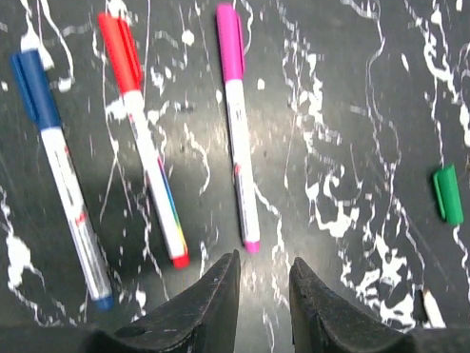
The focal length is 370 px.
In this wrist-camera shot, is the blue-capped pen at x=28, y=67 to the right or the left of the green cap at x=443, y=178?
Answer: left
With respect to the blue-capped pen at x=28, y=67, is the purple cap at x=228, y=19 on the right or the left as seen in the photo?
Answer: right
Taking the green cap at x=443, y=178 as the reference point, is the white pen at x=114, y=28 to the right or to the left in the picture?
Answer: left
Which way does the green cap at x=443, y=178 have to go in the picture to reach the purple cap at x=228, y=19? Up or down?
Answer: up
